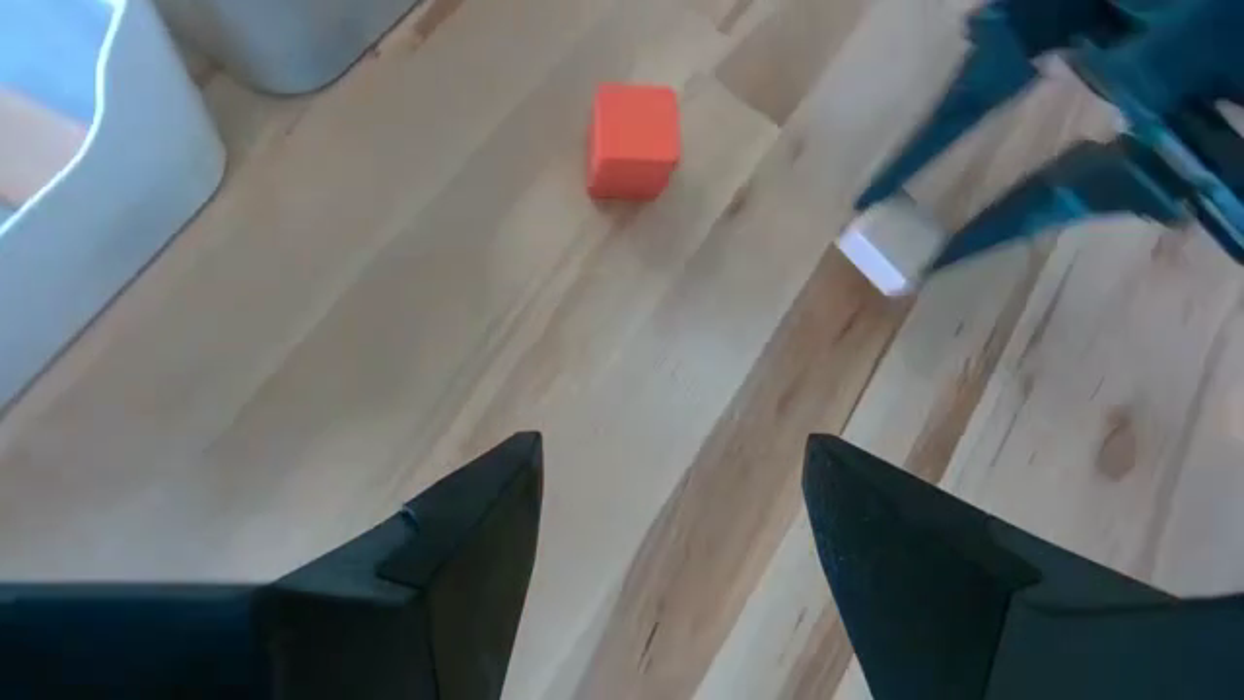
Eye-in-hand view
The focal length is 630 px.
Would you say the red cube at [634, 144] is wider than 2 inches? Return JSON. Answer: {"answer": false}
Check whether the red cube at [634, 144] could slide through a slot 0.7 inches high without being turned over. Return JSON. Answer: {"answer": false}
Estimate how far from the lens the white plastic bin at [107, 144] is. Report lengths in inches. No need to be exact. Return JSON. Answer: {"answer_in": 6}
